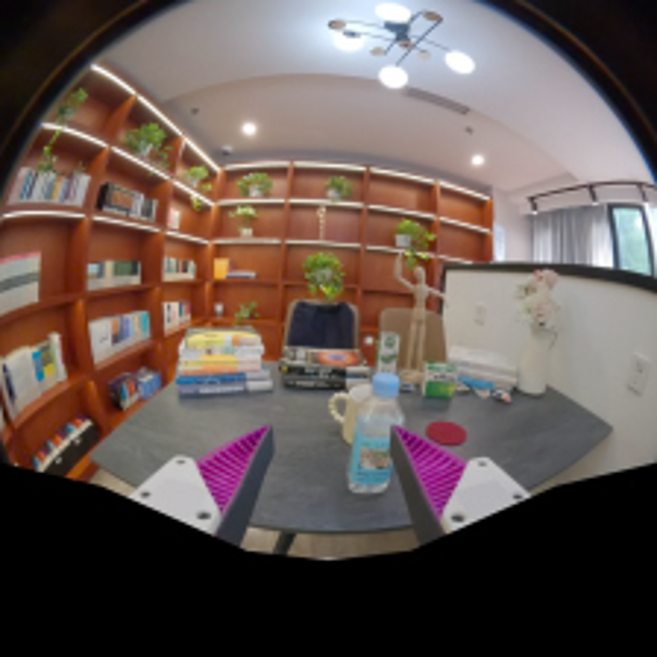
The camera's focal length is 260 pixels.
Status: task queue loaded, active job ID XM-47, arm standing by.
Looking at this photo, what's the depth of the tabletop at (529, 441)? Roughly 0.36 meters
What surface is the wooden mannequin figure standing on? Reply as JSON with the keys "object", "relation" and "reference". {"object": "wooden mannequin figure", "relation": "on", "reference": "table"}
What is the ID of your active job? The active job ID is XM-47.
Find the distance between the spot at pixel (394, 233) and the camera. Roughly 2.61 meters
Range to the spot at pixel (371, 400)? Roughly 0.29 meters
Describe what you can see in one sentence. A gripper with two purple ribbed fingers faces a dark grey table holding a plastic bottle, a mug, stacks of books and a vase of flowers, with wooden shelves of books and potted plants behind it.
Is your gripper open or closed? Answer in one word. Open
